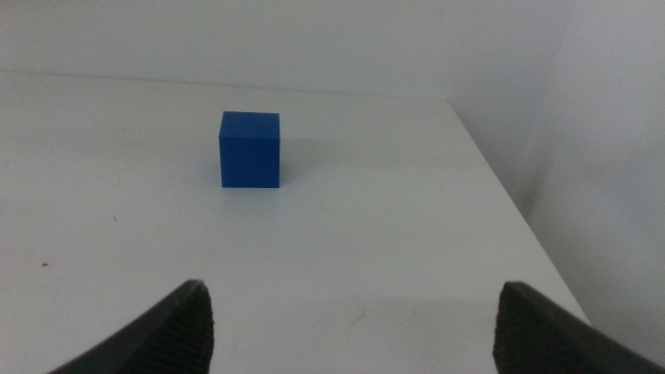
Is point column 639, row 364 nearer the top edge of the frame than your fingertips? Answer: No.
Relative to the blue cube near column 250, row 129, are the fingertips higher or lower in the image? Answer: Lower.
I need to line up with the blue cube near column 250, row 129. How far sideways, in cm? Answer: Left 7.9 centimeters.
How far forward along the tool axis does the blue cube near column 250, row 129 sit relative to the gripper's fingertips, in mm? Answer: 310 millimeters.
